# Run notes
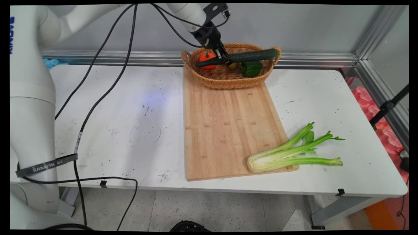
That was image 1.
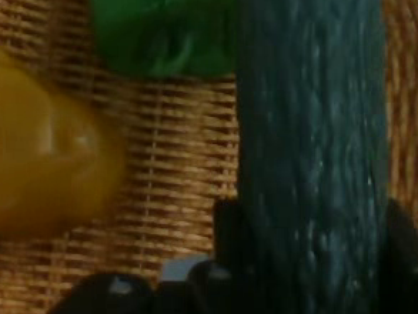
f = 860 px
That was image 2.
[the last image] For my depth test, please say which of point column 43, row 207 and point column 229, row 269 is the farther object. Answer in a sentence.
Of point column 43, row 207 and point column 229, row 269, the camera is farther from point column 43, row 207.

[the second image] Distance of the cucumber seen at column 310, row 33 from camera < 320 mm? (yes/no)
Yes

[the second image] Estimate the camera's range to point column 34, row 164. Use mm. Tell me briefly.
Point column 34, row 164 is at a depth of 280 mm.

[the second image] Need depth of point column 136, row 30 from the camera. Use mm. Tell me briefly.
Point column 136, row 30 sits 283 mm from the camera.

